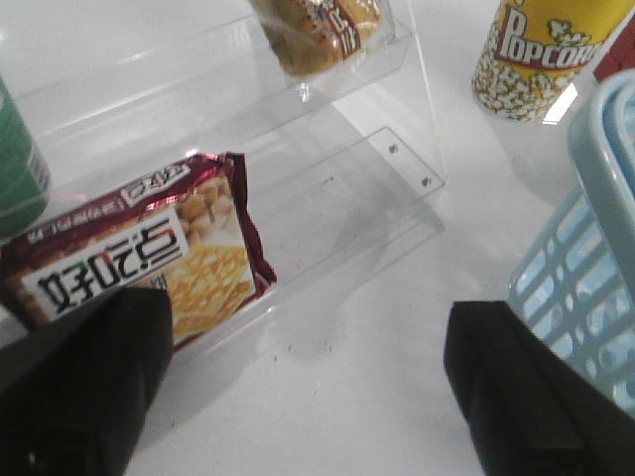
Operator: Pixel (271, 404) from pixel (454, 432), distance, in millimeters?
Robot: roughly 127 mm
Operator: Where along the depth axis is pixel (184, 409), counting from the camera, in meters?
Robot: roughly 0.329 m
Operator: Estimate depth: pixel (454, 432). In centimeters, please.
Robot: roughly 33.6 cm
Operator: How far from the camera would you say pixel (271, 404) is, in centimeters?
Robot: roughly 33.6 cm
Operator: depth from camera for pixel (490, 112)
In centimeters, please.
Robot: roughly 51.5 cm
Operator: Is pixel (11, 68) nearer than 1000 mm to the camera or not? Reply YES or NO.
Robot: YES
